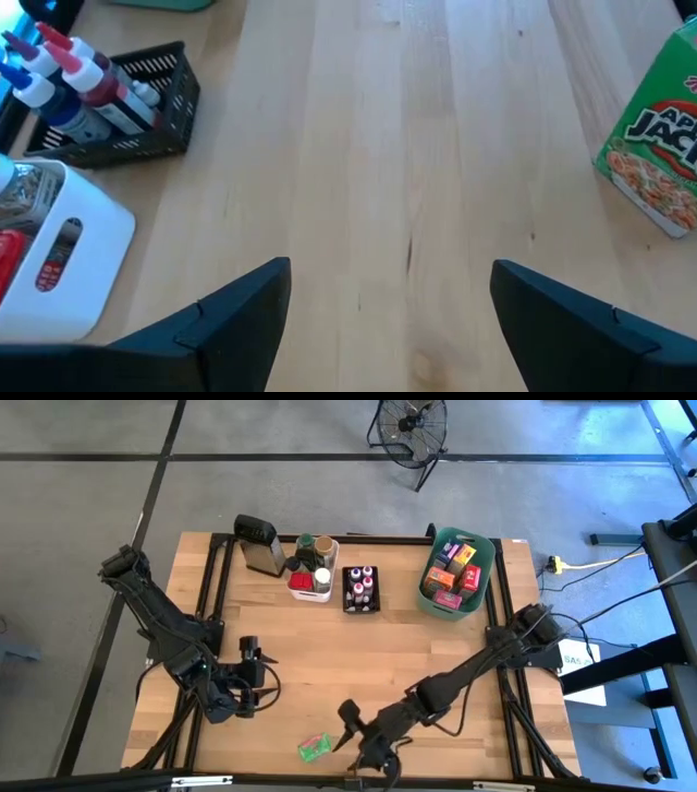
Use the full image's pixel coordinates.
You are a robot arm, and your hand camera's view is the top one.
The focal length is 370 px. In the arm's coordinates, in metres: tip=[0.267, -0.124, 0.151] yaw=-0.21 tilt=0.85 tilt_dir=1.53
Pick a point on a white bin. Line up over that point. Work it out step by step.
White bin: at (54, 258)
Going straight down, the gripper lands at: (417, 348)
Gap right in the picture ≈ -0.267 m
Gap up in the picture ≈ 0.063 m
Picture right, in the arm's axes = (cos(yaw), sin(yaw)) = (cos(-0.21), sin(-0.21)) = (0.978, -0.208)
Picture up, in the arm's axes = (-sin(yaw), cos(yaw)) = (0.208, 0.978)
Move = gap right · picture right + gap up · picture up = -0.267 · (0.978, -0.208) + 0.063 · (0.208, 0.978) = (-0.248, 0.117) m
Goal = tip + move = (0.267, -0.124) + (-0.248, 0.117) = (0.019, -0.007) m
Length of the move = √((-0.248)² + 0.117²) = 0.274 m
Lined up already (within 0.02 m)? 0.274 ≥ 0.02, so no
